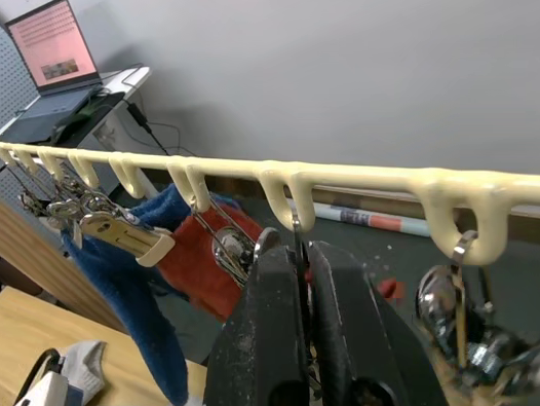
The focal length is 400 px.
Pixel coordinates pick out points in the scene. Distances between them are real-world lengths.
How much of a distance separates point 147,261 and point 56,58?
4.091 feet

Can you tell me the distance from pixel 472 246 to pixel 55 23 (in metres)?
1.363

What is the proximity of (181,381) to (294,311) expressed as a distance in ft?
0.915

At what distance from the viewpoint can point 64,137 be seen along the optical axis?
988mm

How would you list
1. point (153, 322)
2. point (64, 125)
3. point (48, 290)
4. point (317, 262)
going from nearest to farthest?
1. point (317, 262)
2. point (153, 322)
3. point (48, 290)
4. point (64, 125)

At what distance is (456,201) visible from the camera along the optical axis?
0.272ft

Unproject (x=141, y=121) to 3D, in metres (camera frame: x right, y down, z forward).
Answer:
(-0.342, -0.215, 1.060)

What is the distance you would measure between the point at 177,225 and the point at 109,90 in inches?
39.82

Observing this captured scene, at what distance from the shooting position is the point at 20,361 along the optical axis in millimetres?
463

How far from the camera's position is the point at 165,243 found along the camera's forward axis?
0.218 metres

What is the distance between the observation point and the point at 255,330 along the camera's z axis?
0.213 feet

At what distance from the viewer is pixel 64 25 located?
1140 mm

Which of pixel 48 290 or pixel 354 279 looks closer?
pixel 354 279

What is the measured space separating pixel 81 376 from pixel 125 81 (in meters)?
0.903

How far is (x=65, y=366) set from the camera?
0.420m

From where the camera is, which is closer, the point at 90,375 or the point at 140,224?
the point at 140,224

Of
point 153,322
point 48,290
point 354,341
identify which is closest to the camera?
point 354,341

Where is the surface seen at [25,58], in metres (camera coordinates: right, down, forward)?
(-0.790, -0.466, 1.276)

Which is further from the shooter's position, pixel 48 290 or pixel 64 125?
pixel 64 125

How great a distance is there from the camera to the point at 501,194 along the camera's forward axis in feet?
0.248

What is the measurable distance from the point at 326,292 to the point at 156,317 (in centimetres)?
24.8

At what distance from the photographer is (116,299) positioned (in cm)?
27.4

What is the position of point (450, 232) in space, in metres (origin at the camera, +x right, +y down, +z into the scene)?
(0.040, 0.007, 0.089)
